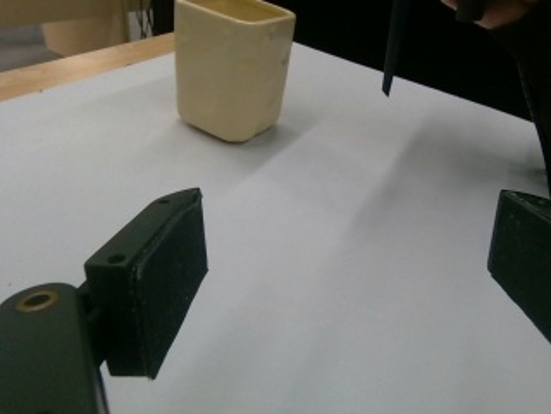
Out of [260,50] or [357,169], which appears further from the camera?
[357,169]

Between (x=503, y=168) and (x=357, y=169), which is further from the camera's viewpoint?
(x=503, y=168)

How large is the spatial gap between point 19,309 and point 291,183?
0.881ft

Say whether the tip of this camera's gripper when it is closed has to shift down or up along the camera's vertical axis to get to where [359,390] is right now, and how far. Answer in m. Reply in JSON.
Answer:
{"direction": "down", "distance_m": 0.090}

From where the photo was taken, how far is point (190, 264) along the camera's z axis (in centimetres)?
9.2

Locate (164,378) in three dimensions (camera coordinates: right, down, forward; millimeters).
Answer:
(-54, 84, 188)

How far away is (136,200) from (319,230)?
137mm

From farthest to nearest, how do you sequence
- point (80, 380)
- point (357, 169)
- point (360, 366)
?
1. point (357, 169)
2. point (360, 366)
3. point (80, 380)

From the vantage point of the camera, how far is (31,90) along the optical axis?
16.60 inches

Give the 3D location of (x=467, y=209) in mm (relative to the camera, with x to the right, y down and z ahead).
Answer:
(178, 2, 330)

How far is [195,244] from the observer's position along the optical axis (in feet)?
0.31

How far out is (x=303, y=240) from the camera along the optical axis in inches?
10.75

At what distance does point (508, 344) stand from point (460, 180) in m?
0.19

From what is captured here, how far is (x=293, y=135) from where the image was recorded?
39.0 centimetres

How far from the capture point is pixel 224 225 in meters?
0.28

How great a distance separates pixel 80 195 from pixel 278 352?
0.18m

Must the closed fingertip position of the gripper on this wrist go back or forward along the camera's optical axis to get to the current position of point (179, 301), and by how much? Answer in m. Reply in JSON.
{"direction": "back", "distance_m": 0.025}

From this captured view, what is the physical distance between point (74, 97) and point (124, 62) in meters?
0.15

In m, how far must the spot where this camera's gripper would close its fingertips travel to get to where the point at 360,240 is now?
0.18

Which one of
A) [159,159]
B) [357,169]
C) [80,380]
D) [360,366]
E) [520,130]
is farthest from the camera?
[520,130]

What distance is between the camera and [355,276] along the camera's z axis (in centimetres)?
25.3

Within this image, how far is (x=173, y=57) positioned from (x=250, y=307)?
0.40 metres

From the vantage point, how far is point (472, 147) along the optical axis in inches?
16.79

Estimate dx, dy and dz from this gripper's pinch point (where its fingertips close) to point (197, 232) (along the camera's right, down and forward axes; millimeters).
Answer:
(-40, 0, -15)

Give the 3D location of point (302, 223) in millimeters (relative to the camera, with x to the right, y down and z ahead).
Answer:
(21, 13, 287)

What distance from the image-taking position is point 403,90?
0.53 m

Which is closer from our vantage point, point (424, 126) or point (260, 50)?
point (260, 50)
